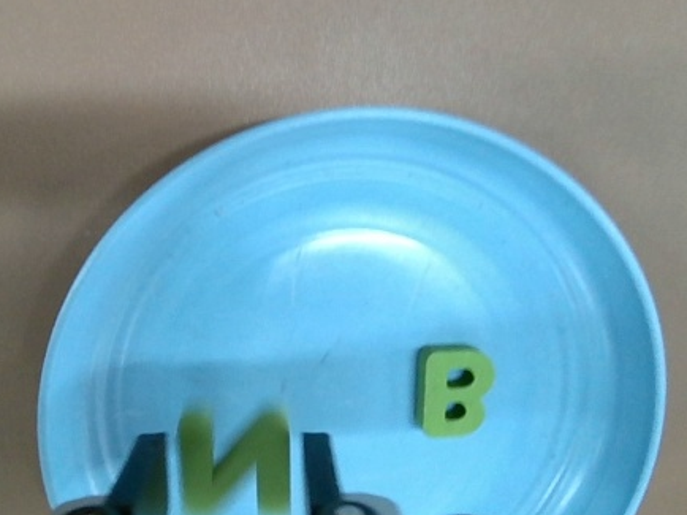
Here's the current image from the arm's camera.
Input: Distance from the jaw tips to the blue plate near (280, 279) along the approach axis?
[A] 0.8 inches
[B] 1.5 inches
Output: [B]
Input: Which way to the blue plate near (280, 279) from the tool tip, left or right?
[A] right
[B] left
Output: [A]
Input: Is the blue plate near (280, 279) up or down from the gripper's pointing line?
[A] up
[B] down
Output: [A]
